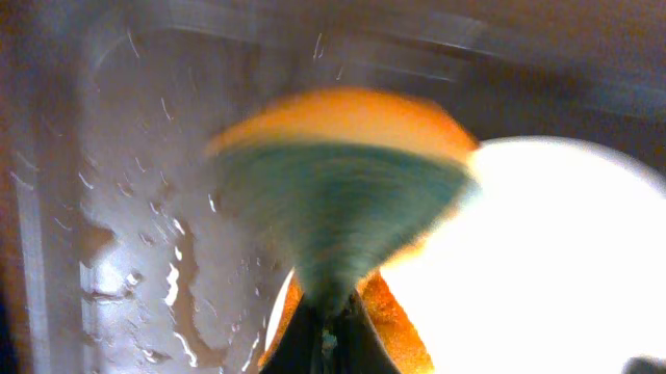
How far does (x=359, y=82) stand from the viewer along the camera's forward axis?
123 millimetres

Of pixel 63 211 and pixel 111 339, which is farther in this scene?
pixel 111 339

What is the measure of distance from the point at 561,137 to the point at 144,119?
0.16 meters

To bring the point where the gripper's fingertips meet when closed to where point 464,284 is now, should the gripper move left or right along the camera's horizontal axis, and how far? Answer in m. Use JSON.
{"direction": "right", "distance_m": 0.059}

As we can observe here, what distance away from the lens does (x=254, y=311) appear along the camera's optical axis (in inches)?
5.90

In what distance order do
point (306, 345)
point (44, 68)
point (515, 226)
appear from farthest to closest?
point (515, 226) > point (44, 68) > point (306, 345)

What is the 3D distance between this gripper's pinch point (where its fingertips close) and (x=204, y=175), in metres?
0.07

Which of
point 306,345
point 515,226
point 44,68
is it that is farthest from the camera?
point 515,226

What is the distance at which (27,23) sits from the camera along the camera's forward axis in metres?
0.11

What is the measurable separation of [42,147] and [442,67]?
14.6cm

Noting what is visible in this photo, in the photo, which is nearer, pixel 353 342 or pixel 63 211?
pixel 353 342

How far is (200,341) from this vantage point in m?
0.15

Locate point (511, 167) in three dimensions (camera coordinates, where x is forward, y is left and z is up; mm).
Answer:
(134, -71, 8)

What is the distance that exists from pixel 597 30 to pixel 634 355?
156 millimetres

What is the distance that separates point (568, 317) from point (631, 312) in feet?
0.10

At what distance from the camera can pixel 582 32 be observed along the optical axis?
122mm

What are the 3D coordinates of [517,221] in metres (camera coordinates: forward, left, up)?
(0.142, -0.077, -0.014)

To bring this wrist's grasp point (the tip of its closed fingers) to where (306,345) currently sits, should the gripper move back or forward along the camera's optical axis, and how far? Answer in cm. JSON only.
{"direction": "back", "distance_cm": 3.2}

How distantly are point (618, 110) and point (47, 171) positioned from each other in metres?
0.22

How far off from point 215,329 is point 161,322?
0.02m

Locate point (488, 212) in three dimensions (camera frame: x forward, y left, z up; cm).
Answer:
(14.0, -6.4, -1.0)

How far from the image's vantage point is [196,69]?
118 mm

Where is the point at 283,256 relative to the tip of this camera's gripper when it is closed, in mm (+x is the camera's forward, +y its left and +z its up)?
(47, 20, 5)

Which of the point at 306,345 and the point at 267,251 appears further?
the point at 267,251

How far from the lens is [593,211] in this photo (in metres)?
0.14

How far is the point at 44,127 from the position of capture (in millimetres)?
117

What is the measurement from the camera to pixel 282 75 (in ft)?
0.39
